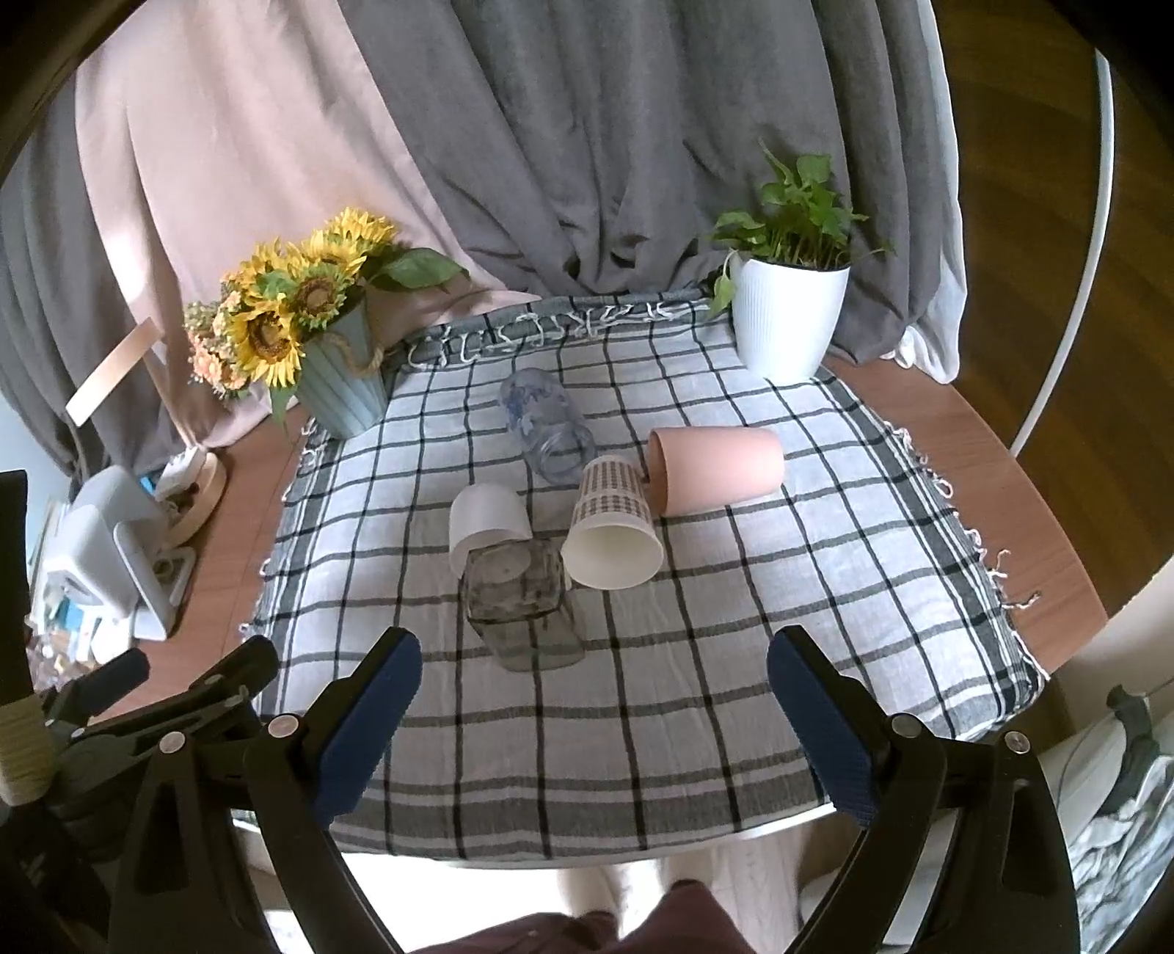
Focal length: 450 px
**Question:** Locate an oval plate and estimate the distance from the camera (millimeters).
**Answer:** no oval plate visible

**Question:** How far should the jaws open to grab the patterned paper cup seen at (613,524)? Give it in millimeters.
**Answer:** 63

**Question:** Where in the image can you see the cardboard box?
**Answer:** cardboard box not visible

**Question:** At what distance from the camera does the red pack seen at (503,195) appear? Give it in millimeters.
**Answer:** not in this picture

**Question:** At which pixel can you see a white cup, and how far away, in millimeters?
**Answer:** (485,524), 325mm

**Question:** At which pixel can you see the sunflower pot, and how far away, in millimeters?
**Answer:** (342,388), 472mm

